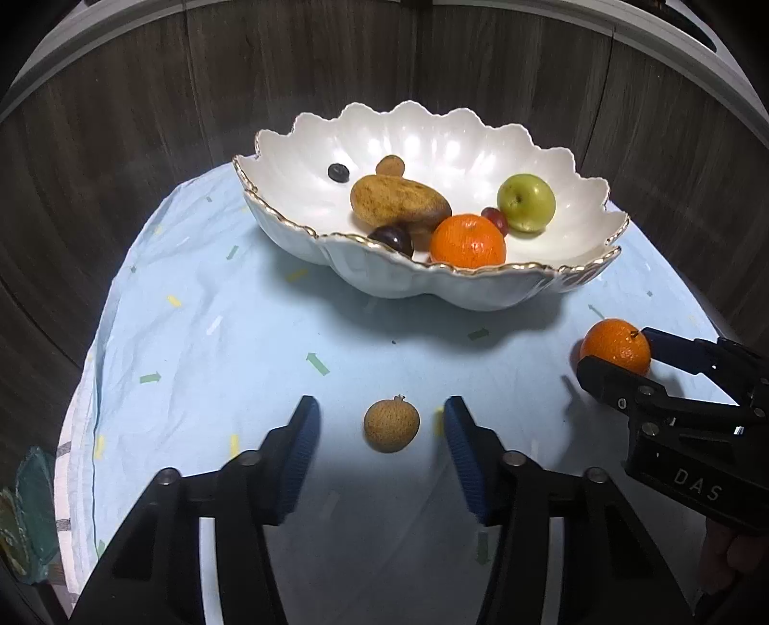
Would the light blue cloth at x=212, y=309 be on the left or right hand side of a person looking over the camera's shoulder?

left

With the camera turning rightward, would whatever is at the centre of the current view leave the shot later or earlier than the light blue cloth at x=212, y=309?

later

